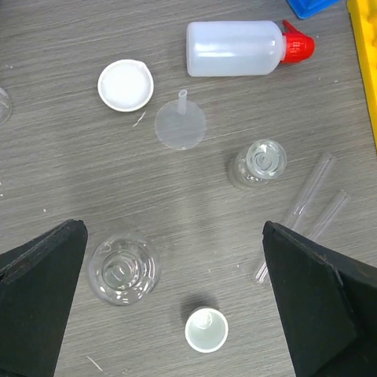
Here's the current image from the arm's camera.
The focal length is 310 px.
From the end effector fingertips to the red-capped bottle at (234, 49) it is 26.9cm.
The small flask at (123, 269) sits 17.6cm from the gripper's fingertips.
